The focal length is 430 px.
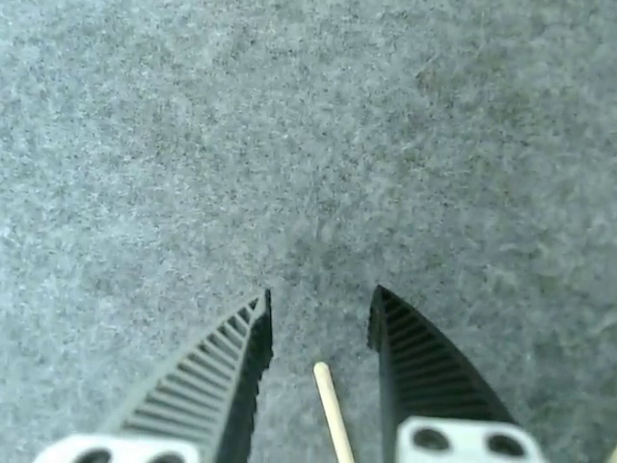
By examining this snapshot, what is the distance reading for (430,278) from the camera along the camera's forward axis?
6.37 inches

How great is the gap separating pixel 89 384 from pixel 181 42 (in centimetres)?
13.1

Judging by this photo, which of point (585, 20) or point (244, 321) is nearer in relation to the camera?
point (244, 321)

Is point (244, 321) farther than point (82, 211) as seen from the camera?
No

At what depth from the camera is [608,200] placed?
0.164 metres

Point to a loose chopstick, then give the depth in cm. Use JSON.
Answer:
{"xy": [329, 411], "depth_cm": 15.8}

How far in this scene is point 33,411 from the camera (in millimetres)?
159

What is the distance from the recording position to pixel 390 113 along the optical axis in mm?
164

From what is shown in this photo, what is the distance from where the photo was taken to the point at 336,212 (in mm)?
163

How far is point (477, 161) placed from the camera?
0.164m

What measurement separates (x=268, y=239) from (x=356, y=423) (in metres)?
0.074

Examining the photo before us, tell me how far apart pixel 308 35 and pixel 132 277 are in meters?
0.112

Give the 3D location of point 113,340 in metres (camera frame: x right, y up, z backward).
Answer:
(-0.071, -0.040, -0.160)

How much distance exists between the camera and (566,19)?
0.168 metres

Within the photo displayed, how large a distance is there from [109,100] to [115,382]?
4.11 inches

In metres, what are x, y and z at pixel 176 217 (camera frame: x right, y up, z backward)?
(-0.048, 0.006, -0.162)

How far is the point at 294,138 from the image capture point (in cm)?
16.3
